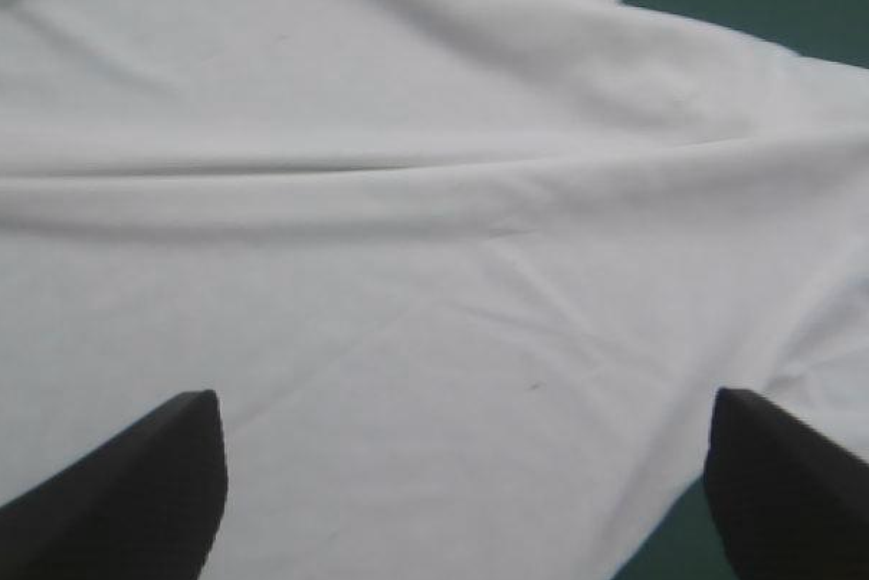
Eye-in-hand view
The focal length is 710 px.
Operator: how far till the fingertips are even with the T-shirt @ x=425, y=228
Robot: 22.8 cm
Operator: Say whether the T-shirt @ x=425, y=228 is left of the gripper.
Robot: yes
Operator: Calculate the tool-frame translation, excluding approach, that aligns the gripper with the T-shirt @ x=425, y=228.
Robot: 1.6 cm to the left and 3.9 cm down
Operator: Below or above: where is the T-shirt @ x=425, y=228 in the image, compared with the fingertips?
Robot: above
